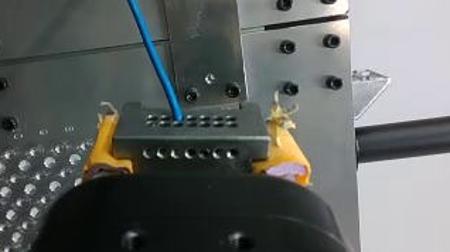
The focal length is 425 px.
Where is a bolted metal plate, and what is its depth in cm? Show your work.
Position in the image: (202, 28)
Edges: (170, 37), (238, 29)
Span in pixels = √((238 − 170)² + (37 − 29)²) = 68 px
Actual span ≈ 4.8 cm
Distance = focal length × actual span ÷ span in pixels = 425 × 4.8 ÷ 68 = 30.0 cm
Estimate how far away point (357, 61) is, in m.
0.35
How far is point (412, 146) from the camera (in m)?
0.35
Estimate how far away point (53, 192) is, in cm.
34.0
